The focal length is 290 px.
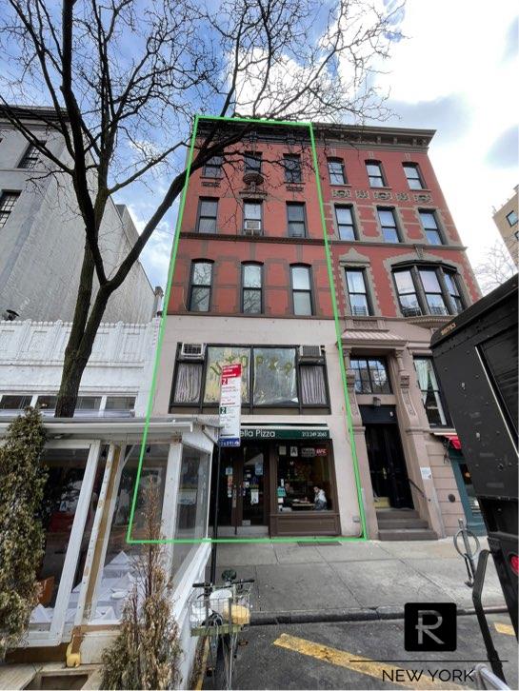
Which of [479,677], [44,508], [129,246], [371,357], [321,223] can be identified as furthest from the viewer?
[129,246]

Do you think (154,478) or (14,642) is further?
(154,478)

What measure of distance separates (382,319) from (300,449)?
19.5ft

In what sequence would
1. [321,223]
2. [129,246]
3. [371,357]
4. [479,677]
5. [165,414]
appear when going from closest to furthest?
[479,677], [165,414], [371,357], [321,223], [129,246]

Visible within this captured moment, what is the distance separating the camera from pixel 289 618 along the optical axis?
4.59m

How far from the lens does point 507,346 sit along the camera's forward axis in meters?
1.67

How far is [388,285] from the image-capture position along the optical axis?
12141mm

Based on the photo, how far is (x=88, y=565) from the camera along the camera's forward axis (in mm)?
3420

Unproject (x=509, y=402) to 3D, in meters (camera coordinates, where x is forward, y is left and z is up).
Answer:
(1.68, -1.44, -0.33)

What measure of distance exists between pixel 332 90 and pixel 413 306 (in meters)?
8.09

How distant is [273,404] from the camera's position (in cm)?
1016

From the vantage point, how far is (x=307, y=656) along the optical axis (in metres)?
3.75

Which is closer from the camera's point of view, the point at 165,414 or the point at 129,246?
the point at 165,414

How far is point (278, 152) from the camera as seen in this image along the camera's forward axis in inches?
566

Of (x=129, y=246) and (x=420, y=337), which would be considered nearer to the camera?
(x=420, y=337)

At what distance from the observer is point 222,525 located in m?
9.01

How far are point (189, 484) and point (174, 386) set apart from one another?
228 inches

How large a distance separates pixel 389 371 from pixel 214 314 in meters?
7.06

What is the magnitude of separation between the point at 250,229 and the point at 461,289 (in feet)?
30.7

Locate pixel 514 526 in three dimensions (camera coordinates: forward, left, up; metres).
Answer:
(1.61, -1.42, -1.01)

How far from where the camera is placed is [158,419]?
368 centimetres

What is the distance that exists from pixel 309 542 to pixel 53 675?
23.0 feet

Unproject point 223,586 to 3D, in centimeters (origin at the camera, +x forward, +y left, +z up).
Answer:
(343, 43, -286)
